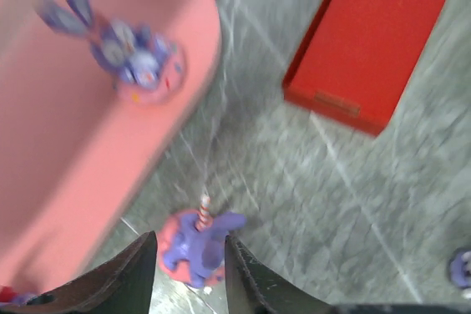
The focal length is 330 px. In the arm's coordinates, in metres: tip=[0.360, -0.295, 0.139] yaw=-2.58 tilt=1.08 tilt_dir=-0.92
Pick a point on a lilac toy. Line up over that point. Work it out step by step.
Lilac toy: at (200, 248)
Going straight down, the gripper lands at: (214, 250)
Gap right in the picture ~ -0.009 m
Gap up in the picture ~ 0.001 m
Picture right, in the arm's axes = (cos(yaw), sin(yaw)) = (cos(-2.58), sin(-2.58)) = (-0.846, -0.533)
Picture up, in the arm's axes = (-sin(yaw), cos(yaw)) = (0.533, -0.846)
Move = gap right * picture right + gap up * picture up = -0.009 * (-0.846, -0.533) + 0.001 * (0.533, -0.846) = (0.008, 0.004) m
Goal = tip + move = (0.360, -0.295) + (0.008, 0.004) = (0.368, -0.291) m
Distance to move = sqrt(0.008**2 + 0.004**2) = 0.009 m
Lined up already (within 0.02 m)? 0.009 < 0.02, so yes
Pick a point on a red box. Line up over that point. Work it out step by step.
Red box: at (360, 49)
Going straight down, the gripper lands at: (214, 250)
Gap right in the picture ~ 0.110 m
Gap up in the picture ~ 0.153 m
Picture right, in the arm's axes = (cos(yaw), sin(yaw)) = (cos(-2.58), sin(-2.58)) = (-0.846, -0.533)
Picture up, in the arm's axes = (-sin(yaw), cos(yaw)) = (0.533, -0.846)
Move = gap right * picture right + gap up * picture up = 0.110 * (-0.846, -0.533) + 0.153 * (0.533, -0.846) = (-0.012, -0.188) m
Goal = tip + move = (0.360, -0.295) + (-0.012, -0.188) = (0.348, -0.483) m
Distance to move = sqrt((-0.012)**2 + (-0.188)**2) = 0.188 m
Lined up already (within 0.02 m)? 0.188 >= 0.02, so no
